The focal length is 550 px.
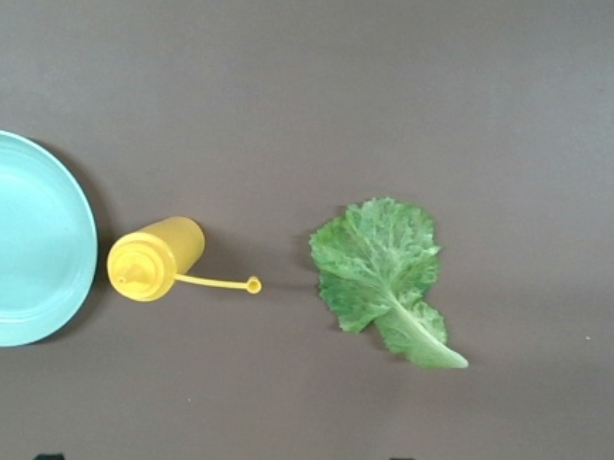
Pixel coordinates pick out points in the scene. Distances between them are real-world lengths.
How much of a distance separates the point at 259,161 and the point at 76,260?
7.59 inches

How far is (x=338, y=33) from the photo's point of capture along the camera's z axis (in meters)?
0.486

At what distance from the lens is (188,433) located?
1.730ft

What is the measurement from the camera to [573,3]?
0.487m

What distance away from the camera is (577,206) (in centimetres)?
50.6

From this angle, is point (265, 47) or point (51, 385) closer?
point (265, 47)

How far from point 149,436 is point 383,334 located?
0.831ft

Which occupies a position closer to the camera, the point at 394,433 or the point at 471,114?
the point at 471,114

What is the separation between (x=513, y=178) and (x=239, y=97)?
0.828 feet

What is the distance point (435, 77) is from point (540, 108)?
0.095m

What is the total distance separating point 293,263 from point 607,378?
31.5 cm

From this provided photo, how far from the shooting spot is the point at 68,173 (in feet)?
1.538

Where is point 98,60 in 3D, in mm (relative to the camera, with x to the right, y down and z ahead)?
(-185, -150, 485)

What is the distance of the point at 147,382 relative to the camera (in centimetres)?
52.0

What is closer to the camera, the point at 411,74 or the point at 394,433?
the point at 411,74

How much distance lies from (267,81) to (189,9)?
0.091 m

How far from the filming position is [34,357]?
51.6 cm

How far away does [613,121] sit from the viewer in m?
0.498

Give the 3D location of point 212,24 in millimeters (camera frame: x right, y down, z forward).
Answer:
(-82, -177, 483)

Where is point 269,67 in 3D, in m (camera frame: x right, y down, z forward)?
(-0.034, -0.141, 0.488)

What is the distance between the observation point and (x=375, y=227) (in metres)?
0.494
